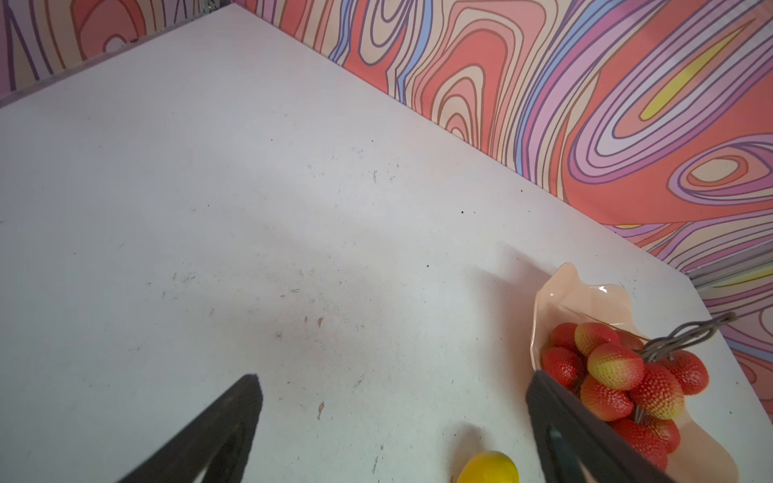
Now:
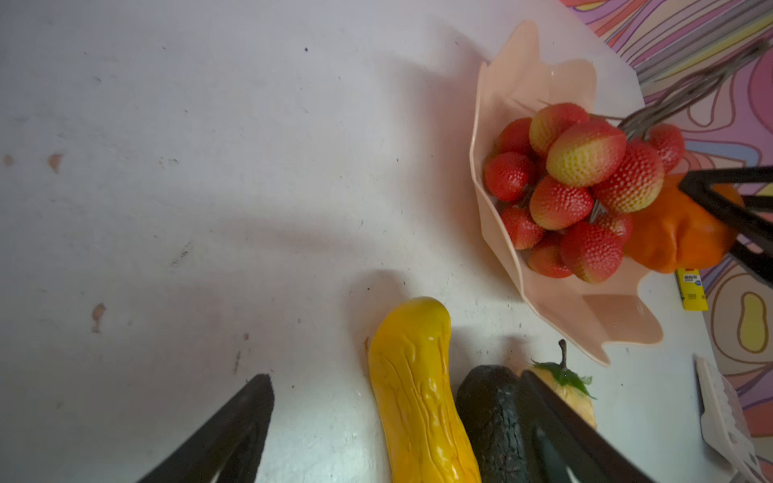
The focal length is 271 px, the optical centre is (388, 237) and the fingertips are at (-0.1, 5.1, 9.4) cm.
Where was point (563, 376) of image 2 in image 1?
out of view
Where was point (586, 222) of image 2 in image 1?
[630, 420]
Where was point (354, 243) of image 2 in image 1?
[447, 396]
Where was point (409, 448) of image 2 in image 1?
out of view
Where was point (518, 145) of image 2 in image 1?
[568, 343]
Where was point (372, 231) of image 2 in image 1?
[459, 390]
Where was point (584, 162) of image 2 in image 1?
[612, 373]
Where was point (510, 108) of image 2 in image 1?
[561, 312]
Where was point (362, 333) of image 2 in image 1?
[448, 471]
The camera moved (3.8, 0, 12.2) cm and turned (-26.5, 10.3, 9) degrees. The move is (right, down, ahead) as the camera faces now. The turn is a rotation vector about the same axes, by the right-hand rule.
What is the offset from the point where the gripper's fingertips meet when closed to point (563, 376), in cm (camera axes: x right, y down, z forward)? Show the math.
Same point in image 1: out of view, so can't triangulate
Estimated depth ≈ 18.5 cm
Right of the camera ≈ 12.0 cm
Down from the camera ≈ 8.9 cm
From the fingertips = (right, down, depth) - fingertips = (12.0, 8.9, 18.5) - (-0.1, 5.1, 9.4) = (12.1, 3.8, 9.1) cm
Would closing now pinch that exact spot? no
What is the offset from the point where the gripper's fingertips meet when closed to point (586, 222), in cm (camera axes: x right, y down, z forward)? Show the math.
Same point in image 1: (630, 420)
Lens distortion: small
Without the rotation = (630, 420) rotated by (26.5, -10.3, -9) degrees = (540, 237)
Disparity in x = 540 - 586 = -46 px
Pixels from centre = 540 - 388 = 152 px
Depth = (focal length * move right - pixels from centre * move ahead) / disparity = (271 * 3.8 - 152 * 12.2) / (-46) = (1029.8 - 1854.4) / (-46) = -824.6 / (-46) = 17.9 cm
Right of the camera = (x - centre x) * depth / focal length = (586 - 388) * 17.9 / 271 = 13.1 cm
Down from the camera = (y - centre y) * depth / focal length = (222 - 237) * 17.9 / 271 = -1.0 cm
From the fingertips = (right, down, depth) - fingertips = (13.1, -1.0, 17.9) - (-0.1, 5.1, 9.4) = (13.2, -6.1, 8.5) cm
Would closing now pinch that exact spot? no
